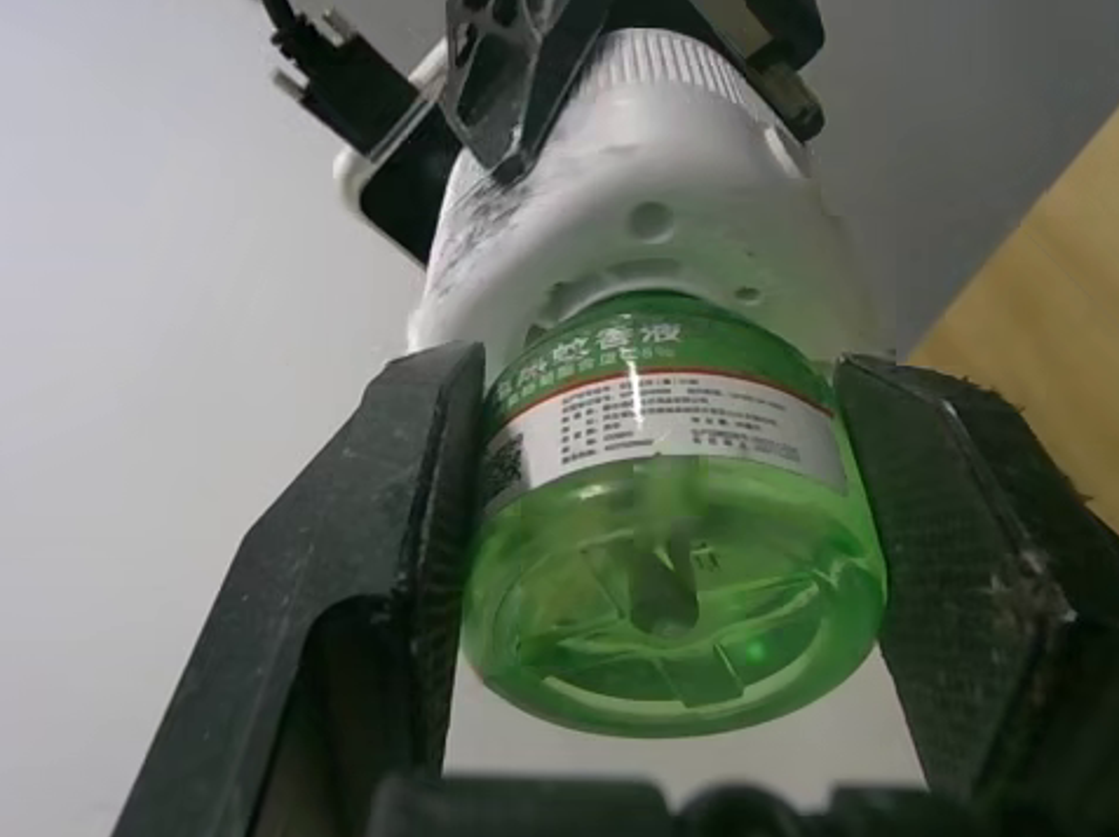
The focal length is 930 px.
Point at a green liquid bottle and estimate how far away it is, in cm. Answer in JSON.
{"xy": [681, 575], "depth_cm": 8.5}
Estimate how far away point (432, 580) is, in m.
0.068
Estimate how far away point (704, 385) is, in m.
0.088
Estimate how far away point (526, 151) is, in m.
0.118
